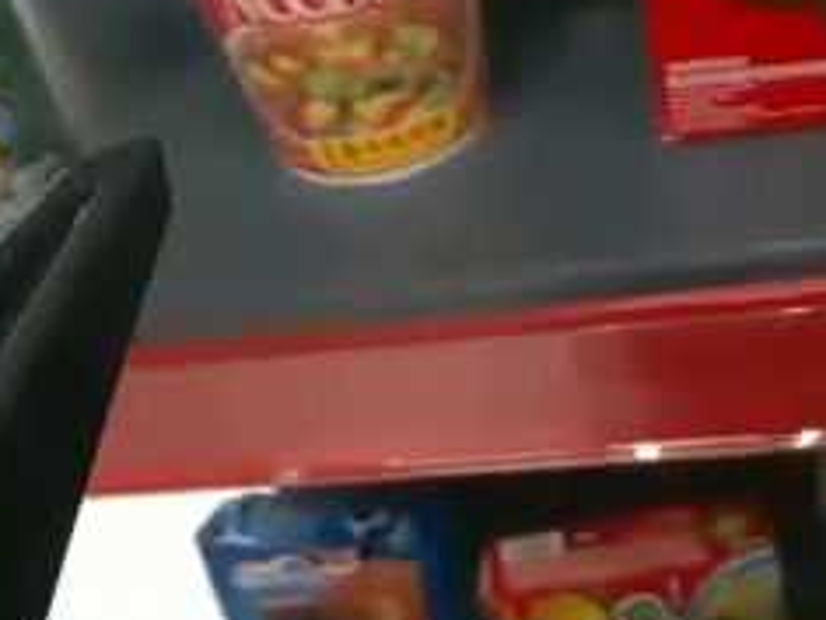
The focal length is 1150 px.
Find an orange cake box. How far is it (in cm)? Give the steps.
Pixel: (635, 593)
Edge pixels: (492, 616), (779, 574)
Size in the image = sqrt((779 - 492)^2 + (616 - 574)^2) = 290 px
True size ≈ 15.1 cm
Depth = focal length * true size / size in the image = 1150 * 15.1 / 290 = 59.9 cm
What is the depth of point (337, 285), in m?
0.291
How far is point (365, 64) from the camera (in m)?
0.295
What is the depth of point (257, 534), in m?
0.617
